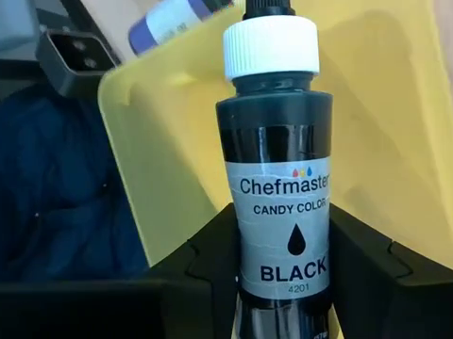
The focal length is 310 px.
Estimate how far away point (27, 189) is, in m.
0.55
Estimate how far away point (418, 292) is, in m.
0.05
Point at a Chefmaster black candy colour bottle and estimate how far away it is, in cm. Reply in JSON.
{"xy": [276, 116], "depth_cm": 7.9}
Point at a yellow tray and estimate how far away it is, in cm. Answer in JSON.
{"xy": [400, 177], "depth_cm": 18.8}
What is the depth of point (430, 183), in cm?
18.1
